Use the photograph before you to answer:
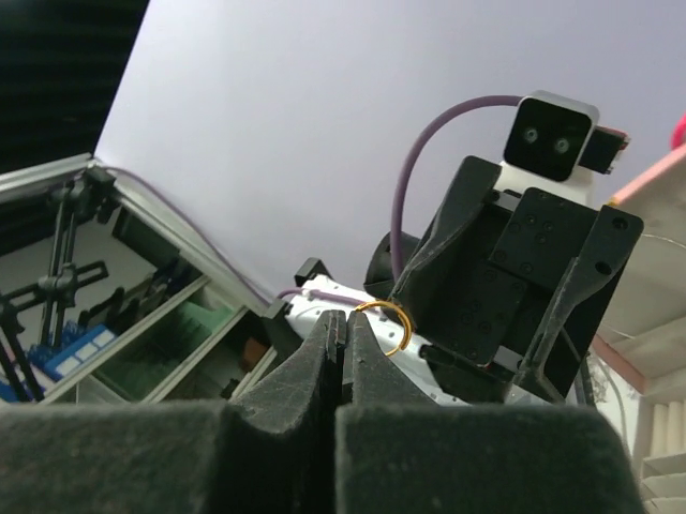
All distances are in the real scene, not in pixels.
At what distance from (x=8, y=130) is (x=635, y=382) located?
268.9 cm

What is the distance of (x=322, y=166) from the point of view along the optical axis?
0.785 meters

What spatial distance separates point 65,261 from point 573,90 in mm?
830

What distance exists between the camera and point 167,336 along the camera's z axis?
2500 millimetres

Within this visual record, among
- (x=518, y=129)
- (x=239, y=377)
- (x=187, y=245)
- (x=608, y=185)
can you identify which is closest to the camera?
(x=518, y=129)

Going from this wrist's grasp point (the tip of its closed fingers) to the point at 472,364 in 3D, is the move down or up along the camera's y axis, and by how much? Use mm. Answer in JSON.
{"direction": "down", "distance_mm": 33}

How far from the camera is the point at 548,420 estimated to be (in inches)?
1.25

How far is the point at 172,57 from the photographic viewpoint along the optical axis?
801mm

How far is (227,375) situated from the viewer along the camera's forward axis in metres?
2.575

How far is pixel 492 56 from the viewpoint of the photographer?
0.635m

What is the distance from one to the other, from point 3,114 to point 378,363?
2.668 meters

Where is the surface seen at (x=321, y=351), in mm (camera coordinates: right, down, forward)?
(-5, 21, 104)

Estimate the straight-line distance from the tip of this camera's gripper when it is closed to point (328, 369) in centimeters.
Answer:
5.6

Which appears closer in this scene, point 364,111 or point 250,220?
point 364,111

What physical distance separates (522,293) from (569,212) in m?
0.051

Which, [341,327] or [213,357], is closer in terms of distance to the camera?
[341,327]

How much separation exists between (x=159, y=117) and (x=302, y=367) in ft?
2.865

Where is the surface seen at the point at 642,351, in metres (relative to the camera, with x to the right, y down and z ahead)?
(0.284, 0.090, 0.424)

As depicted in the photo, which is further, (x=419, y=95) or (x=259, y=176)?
(x=259, y=176)

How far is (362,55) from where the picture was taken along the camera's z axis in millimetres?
693

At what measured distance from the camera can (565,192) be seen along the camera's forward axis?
0.852ft

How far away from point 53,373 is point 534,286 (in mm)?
2275

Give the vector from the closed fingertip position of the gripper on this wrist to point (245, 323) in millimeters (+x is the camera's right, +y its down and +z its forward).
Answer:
(-570, 376, 2621)

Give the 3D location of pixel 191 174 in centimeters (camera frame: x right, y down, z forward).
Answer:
(-28.2, -15.5, 88.2)

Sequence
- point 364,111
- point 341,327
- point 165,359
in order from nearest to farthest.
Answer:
point 341,327, point 364,111, point 165,359

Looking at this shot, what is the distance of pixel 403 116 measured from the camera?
2.323 feet

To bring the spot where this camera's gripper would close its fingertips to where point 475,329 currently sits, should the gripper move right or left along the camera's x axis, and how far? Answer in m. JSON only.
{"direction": "right", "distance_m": 0.064}
